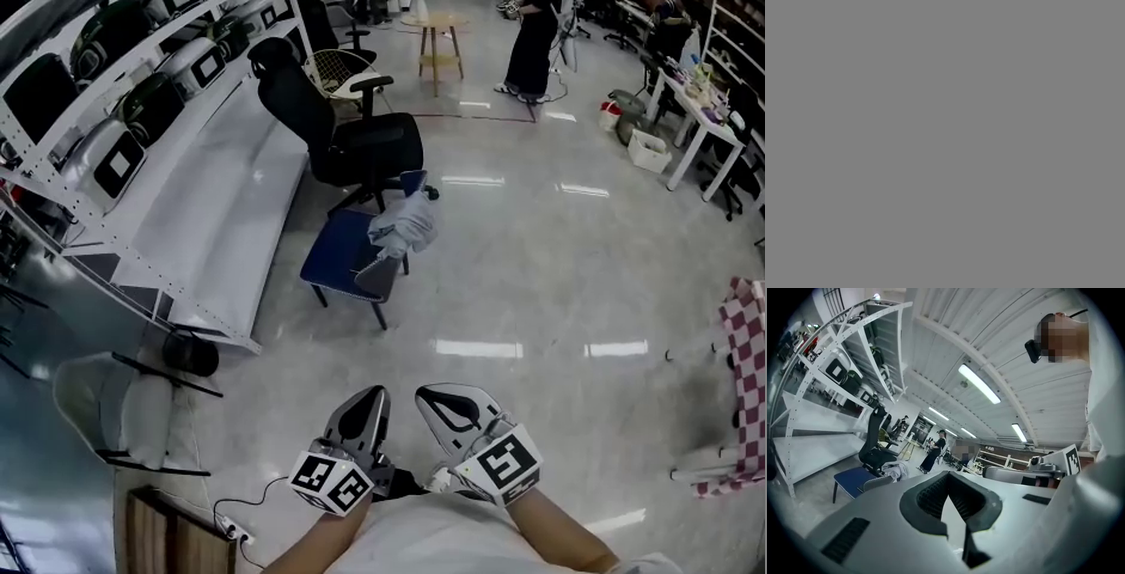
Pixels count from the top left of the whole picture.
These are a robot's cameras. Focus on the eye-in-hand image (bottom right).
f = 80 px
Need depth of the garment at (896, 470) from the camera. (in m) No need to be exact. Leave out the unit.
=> 0.4
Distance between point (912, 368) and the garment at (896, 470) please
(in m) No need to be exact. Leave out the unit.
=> 3.4
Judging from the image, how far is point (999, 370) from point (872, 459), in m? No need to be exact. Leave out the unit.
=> 2.7
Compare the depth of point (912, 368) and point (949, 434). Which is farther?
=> point (949, 434)
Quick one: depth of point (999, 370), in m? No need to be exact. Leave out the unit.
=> 1.4
